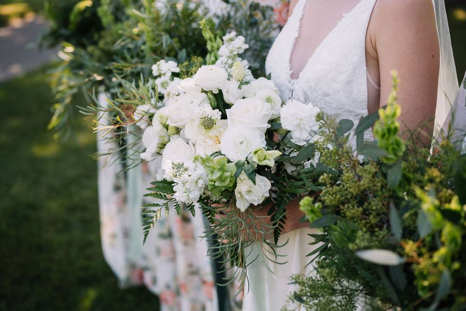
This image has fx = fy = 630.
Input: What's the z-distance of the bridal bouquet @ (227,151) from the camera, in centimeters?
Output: About 114.5 cm from the camera.
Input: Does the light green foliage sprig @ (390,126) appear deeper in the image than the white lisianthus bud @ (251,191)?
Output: no
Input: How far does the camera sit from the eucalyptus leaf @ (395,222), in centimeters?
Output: 90.1 cm from the camera.
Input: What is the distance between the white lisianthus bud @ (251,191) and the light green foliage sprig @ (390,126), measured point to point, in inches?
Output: Straight line: 12.6 in.
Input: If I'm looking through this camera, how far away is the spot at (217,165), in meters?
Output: 1.096 m.
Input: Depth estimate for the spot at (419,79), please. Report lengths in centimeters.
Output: It's 125.7 cm away.
